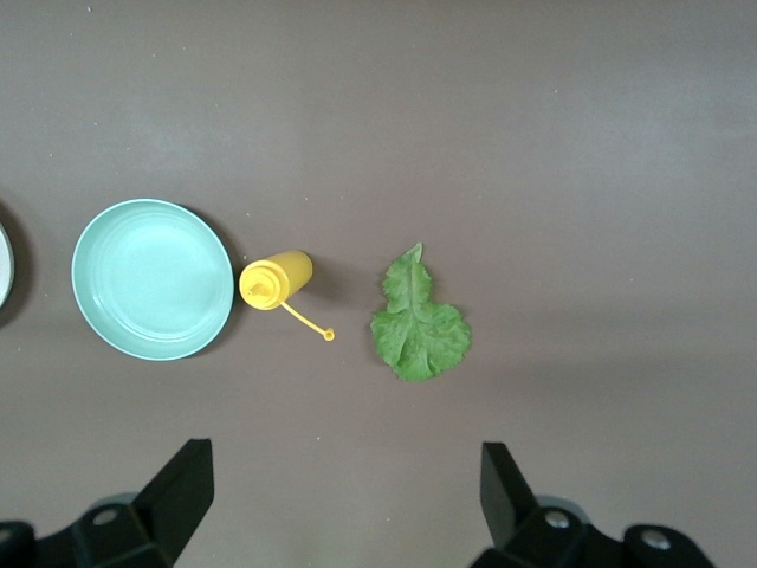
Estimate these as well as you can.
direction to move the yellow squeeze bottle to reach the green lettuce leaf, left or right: right
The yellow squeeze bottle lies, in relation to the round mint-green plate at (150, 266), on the right side of it in the image.
